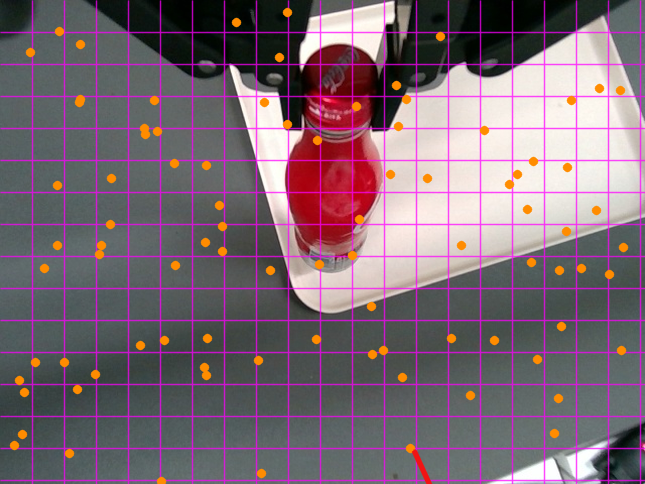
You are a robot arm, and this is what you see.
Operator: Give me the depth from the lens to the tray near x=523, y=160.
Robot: The depth is 36.9 cm.
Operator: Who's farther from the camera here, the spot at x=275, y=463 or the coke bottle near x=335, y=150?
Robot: The spot at x=275, y=463 is the farther one.
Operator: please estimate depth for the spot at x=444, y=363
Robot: Approximately 33.7 cm.
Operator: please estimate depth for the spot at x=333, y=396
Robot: I'd say 32.5 cm.
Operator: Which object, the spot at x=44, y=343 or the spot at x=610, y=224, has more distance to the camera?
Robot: That's the spot at x=610, y=224.
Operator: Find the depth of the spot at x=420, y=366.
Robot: Approximately 33.5 cm.
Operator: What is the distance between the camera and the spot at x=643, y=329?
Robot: Its depth is about 35.6 cm.
